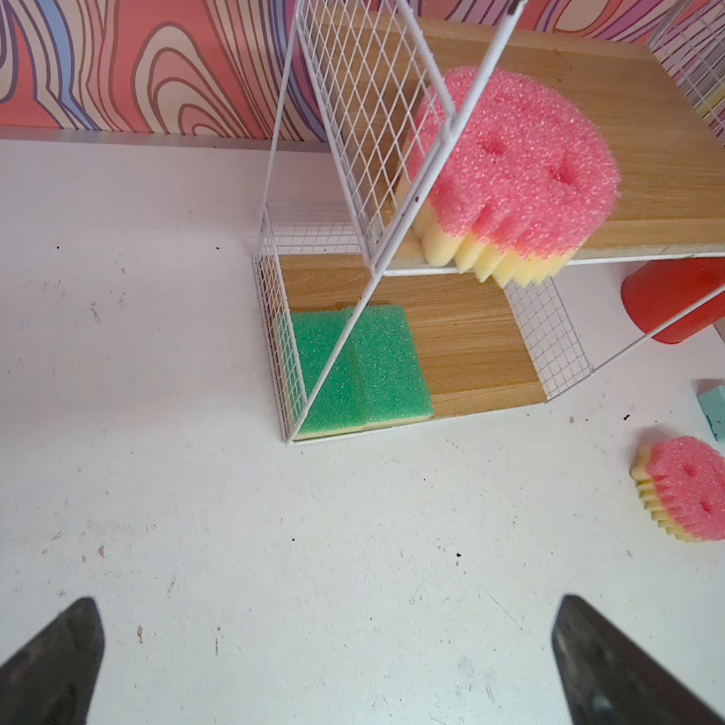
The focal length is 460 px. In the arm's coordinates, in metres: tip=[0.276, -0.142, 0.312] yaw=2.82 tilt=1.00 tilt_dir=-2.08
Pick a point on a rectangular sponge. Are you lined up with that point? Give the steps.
Rectangular sponge: pixel (374, 391)
Going straight down, the gripper lands at: (217, 635)
Error right in the image ≈ 0.122 m
Error up in the image ≈ 0.187 m
Image right, in the arm's axes = (cos(yaw), sin(yaw)) = (cos(2.82), sin(2.82)) = (-0.949, 0.316)
Image up, in the arm's axes = (-sin(yaw), cos(yaw)) = (-0.316, -0.949)
Move = error right · image right + error up · image up = 0.122 · (-0.949, 0.316) + 0.187 · (-0.316, -0.949) = (-0.175, -0.139) m
Goal = tip + move = (0.276, -0.142) + (-0.175, -0.139) = (0.101, -0.281) m
Length of the move = √((-0.175)² + (-0.139)²) = 0.223 m
Lined up (within 0.02 m)? 0.223 ≥ 0.02, so no
